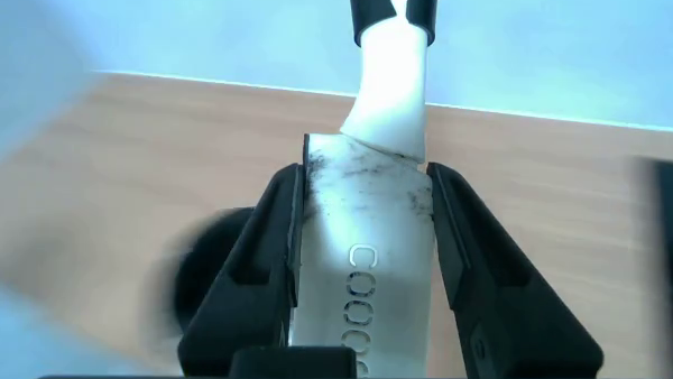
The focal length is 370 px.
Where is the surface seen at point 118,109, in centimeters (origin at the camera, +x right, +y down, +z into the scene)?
(-59.5, -21.9, 99.1)

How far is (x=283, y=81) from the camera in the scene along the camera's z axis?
0.784 m

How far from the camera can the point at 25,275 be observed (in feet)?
2.048

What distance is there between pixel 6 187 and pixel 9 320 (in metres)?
0.420

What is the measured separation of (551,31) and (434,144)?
0.231 metres

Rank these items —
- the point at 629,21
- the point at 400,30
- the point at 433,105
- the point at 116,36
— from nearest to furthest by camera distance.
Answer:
the point at 400,30 → the point at 629,21 → the point at 433,105 → the point at 116,36

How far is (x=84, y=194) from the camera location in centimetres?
75.1

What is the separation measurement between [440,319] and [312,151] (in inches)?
13.47

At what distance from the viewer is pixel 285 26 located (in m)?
0.675

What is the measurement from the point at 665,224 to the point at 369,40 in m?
0.507

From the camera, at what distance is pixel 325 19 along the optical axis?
24.86 inches

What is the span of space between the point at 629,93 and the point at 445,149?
0.892 feet

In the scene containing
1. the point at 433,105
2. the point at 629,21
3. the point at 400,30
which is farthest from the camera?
the point at 433,105

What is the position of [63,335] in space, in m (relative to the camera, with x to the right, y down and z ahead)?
(-0.389, 0.209, 0.521)

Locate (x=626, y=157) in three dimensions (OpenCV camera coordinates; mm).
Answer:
(434, -48, 538)

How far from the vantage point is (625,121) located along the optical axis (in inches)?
22.00

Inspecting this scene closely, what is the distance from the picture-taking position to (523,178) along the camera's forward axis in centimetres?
54.9

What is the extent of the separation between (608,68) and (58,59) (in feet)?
3.797

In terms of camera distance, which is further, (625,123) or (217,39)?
(217,39)

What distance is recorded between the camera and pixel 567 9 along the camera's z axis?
47.7cm

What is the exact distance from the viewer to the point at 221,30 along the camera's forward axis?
744 mm

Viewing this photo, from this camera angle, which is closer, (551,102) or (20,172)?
(551,102)
